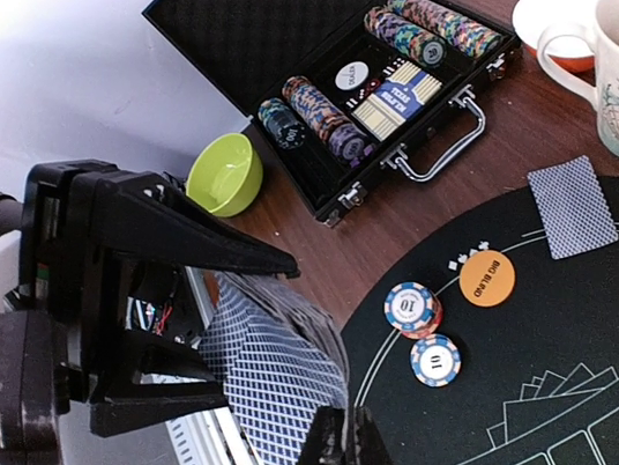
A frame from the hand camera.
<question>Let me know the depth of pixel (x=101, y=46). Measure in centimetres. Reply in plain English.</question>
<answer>The depth of pixel (x=101, y=46) is 44.8 centimetres.</answer>
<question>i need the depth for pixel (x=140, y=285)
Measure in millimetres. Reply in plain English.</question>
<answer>From where the picture was taken, pixel (x=140, y=285) is about 467 millimetres away.</answer>
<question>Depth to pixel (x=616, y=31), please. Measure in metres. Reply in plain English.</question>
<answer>Seen from the camera, pixel (x=616, y=31) lies at a depth of 0.200 metres.</answer>
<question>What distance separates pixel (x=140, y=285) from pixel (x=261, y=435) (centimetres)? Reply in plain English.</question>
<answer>From pixel (x=140, y=285) to pixel (x=261, y=435) it is 40.3 centimetres.</answer>
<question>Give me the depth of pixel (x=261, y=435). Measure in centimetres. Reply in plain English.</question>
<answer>The estimated depth of pixel (x=261, y=435) from the camera is 11.6 centimetres.</answer>
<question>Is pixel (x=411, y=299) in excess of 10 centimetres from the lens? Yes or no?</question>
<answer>Yes.</answer>
